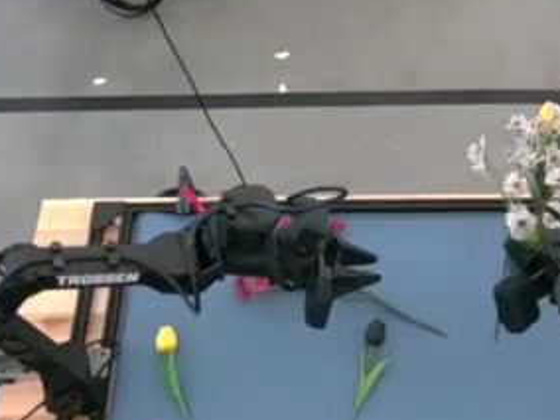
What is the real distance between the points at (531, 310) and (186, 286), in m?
0.413
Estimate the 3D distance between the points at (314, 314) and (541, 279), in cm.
27.4
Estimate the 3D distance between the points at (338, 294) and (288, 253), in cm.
8.9
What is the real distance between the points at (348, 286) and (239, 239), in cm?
16.6
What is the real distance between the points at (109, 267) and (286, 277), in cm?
21.3
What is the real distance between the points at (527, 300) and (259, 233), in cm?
32.0
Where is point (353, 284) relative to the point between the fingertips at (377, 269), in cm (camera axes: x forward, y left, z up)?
-2.5, 3.2, -2.2
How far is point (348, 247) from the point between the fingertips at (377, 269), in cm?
4.9
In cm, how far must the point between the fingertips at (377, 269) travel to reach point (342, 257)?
5.2
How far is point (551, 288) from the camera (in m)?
0.744
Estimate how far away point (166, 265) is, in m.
0.744
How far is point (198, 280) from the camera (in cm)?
75.6
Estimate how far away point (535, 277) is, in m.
0.754
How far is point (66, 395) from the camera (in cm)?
91.0
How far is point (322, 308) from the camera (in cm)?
75.8
